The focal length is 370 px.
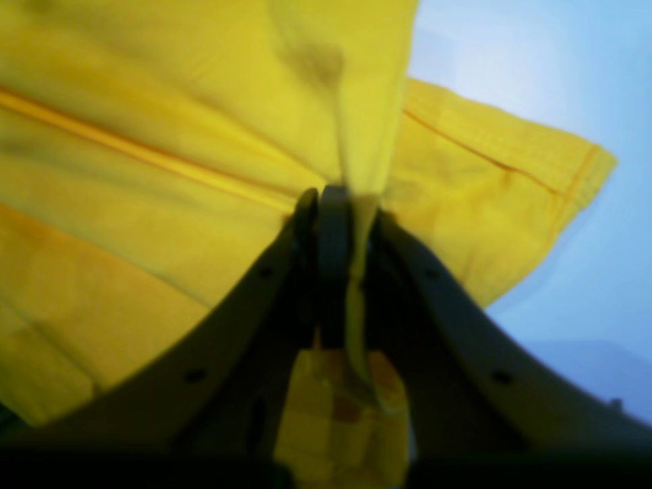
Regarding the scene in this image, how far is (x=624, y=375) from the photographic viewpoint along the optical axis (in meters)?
0.113

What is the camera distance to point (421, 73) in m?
0.105

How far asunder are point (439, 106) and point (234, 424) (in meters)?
0.093

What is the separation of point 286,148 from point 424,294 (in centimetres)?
7.3

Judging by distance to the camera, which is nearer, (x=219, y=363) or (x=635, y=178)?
(x=219, y=363)

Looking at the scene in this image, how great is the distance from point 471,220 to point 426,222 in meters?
0.013

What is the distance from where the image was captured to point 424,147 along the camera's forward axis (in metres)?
0.108

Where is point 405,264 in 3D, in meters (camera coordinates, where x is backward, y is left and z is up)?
(-0.084, -0.018, -0.005)

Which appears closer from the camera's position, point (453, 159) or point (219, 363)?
point (219, 363)

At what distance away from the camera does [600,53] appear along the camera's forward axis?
0.311 feet

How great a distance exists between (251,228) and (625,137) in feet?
0.384

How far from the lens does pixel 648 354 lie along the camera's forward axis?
0.109 metres

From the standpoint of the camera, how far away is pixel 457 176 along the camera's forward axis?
0.350ft

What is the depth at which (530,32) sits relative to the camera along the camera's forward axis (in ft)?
0.321

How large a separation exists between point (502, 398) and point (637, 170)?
89 mm

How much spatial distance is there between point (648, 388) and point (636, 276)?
3.8cm

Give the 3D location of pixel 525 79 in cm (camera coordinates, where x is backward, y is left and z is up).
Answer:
(-10.1, -5.6, 4.6)

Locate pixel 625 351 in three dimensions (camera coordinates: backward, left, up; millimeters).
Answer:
(-111, -94, -34)

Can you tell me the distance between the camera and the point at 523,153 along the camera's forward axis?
9.9 centimetres

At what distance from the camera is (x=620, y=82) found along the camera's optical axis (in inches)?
3.73

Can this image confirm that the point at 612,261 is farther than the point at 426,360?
Yes
